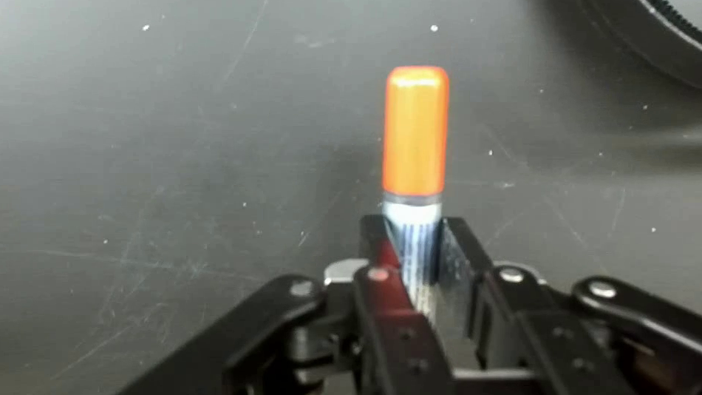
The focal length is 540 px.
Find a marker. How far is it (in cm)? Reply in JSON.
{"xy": [416, 89], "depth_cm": 15.8}
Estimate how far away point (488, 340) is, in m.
0.13
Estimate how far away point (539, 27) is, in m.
0.23
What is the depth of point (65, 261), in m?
0.25
